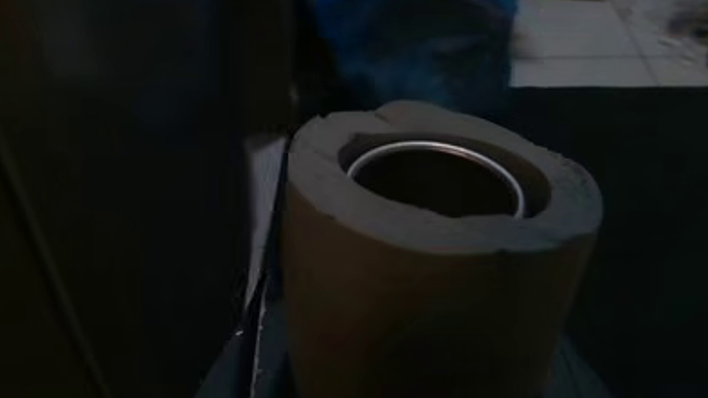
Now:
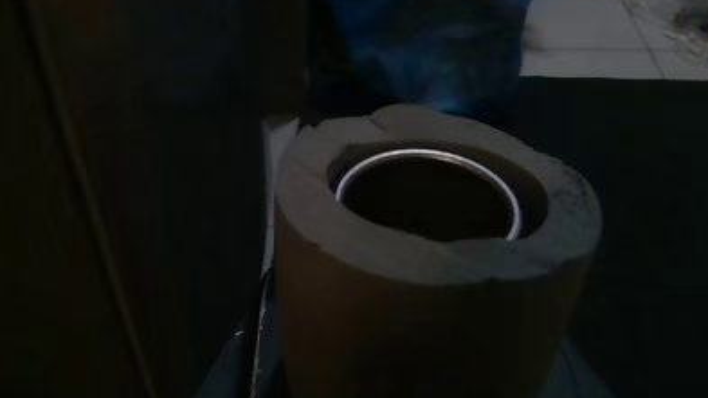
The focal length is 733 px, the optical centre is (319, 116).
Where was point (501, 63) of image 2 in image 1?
[490, 75]
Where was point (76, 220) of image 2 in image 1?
[33, 260]
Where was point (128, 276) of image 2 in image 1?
[91, 314]
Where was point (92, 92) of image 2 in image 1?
[39, 131]
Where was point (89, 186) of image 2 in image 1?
[43, 225]
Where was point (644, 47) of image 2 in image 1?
[637, 54]
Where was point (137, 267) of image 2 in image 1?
[100, 304]
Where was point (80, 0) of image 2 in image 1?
[18, 40]
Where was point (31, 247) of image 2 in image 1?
out of view
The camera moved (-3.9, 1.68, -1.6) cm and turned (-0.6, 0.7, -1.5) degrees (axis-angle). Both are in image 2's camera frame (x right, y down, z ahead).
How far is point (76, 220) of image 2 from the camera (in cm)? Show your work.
In image 1: (33, 260)
Lens distortion: small
With the camera's turn undone = (33, 260) rotated by (0.6, -0.7, 1.5) degrees = (20, 245)
Parallax in x = 20 - 76 = -56 px
Pixels from centre = 20 - 319 = -299 px
Depth = (focal length * move right - pixels from centre * move ahead) / parallax = (733 * (-3.9) - (-299) * (-1.6)) / (-56) = (-2858.7 - 478.4) / (-56) = -3337.1 / (-56) = 59.6 cm
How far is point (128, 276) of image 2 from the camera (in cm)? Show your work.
In image 1: (91, 314)
Lens distortion: small
With the camera's turn undone = (91, 314) rotated by (0.6, -0.7, 1.5) degrees = (77, 300)
Parallax in x = 77 - 128 = -51 px
Pixels from centre = 77 - 319 = -242 px
Depth = (focal length * move right - pixels from centre * move ahead) / parallax = (733 * (-3.9) - (-242) * (-1.6)) / (-51) = (-2858.7 - 387.2) / (-51) = -3245.9 / (-51) = 63.6 cm
